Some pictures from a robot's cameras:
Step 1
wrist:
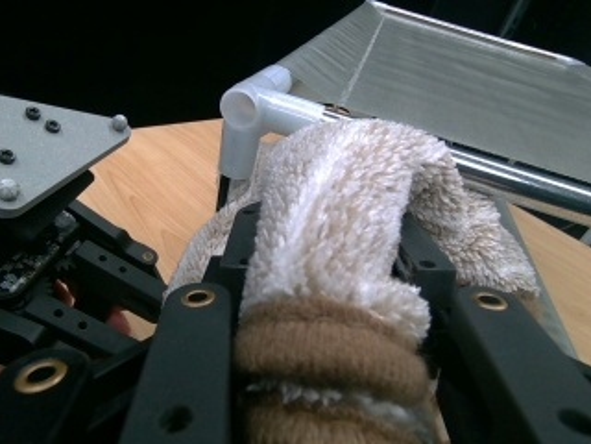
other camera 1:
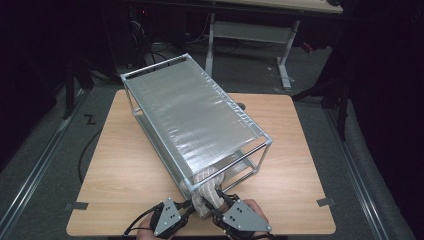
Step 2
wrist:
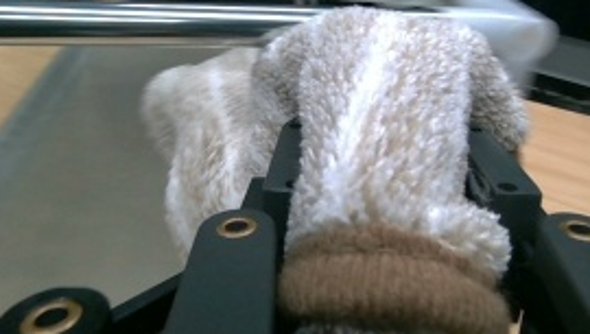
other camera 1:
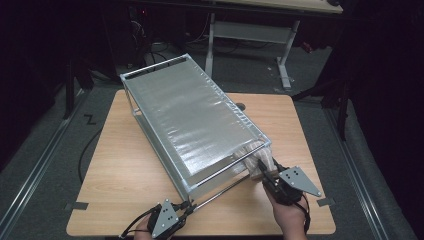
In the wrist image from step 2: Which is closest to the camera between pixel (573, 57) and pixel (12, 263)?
Pixel (12, 263)

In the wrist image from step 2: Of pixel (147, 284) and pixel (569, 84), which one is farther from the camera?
Pixel (569, 84)

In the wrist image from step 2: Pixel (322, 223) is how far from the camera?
About 7.3 centimetres

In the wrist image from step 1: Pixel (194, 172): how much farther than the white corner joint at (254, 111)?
About 33.9 centimetres

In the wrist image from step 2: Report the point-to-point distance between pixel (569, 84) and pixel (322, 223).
About 170.0 centimetres

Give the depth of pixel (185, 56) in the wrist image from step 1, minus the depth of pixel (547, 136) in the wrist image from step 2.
73.8 centimetres

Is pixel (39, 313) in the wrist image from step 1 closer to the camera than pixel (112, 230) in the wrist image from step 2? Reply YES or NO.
YES

